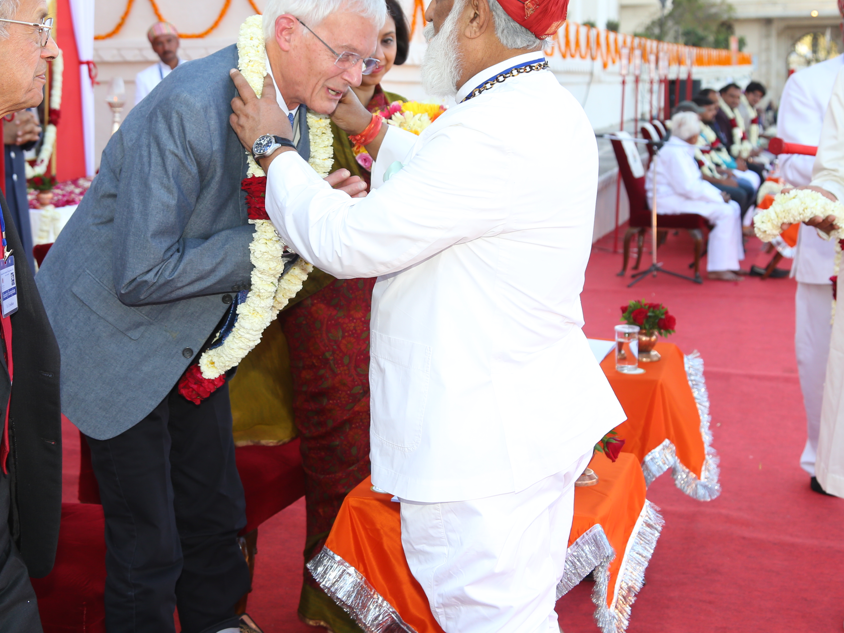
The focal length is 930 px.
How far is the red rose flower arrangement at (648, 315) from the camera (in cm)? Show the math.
Edges: (621, 313), (676, 324)
True size ≈ 22.8 cm
Size in the image = √((676 - 621)² + (324 - 313)²) = 56 px
Depth = focal length × true size / size in the image = 930 × 22.8 / 56 = 378.6 cm
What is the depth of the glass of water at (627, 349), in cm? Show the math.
Edges: (629, 324), (629, 373)
True size ≈ 19.3 cm
Size in the image = 373 - 324 = 49 px
Depth = focal length × true size / size in the image = 930 × 19.3 / 49 = 366.3 cm
